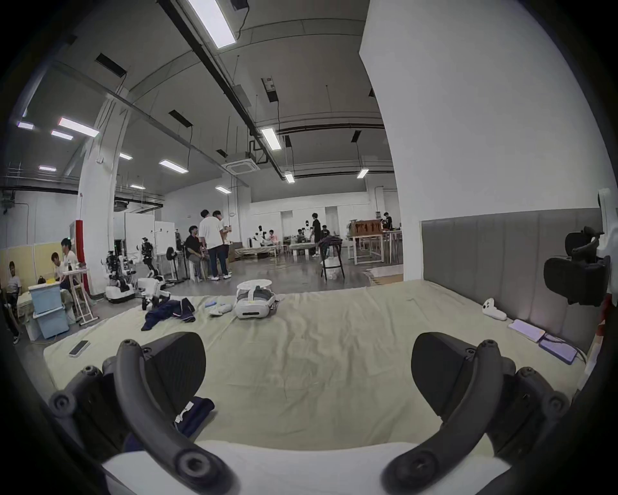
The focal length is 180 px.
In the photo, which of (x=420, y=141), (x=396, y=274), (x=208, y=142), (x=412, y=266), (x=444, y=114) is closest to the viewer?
(x=444, y=114)

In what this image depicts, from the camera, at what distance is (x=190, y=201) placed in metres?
7.21

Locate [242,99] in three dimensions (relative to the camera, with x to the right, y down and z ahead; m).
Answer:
(-2.004, -4.476, 4.059)

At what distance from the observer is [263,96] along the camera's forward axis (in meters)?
4.32

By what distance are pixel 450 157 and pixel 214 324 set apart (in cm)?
141.7

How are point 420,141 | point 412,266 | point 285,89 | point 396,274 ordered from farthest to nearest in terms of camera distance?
point 285,89
point 396,274
point 412,266
point 420,141

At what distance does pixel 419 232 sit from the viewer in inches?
47.07

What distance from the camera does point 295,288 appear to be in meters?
2.97

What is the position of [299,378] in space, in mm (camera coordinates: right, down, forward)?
(-23, 321, 377)

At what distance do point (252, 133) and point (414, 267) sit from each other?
4709 millimetres

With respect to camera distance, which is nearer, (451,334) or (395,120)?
(451,334)

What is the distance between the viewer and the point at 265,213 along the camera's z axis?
24.103ft

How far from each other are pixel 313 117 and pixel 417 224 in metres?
5.83

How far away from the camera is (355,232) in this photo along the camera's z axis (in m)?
4.45

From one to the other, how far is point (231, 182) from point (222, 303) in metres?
7.91

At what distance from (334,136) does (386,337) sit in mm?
8186

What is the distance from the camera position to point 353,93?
430.8 cm

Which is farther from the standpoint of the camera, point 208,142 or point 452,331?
point 208,142

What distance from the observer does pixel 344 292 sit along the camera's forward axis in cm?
101.9

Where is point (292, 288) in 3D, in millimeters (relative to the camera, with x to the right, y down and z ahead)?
(-287, 671, 2993)

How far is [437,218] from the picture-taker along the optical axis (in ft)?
3.07

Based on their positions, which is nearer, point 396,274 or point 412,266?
point 412,266

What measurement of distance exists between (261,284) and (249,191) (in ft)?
22.99
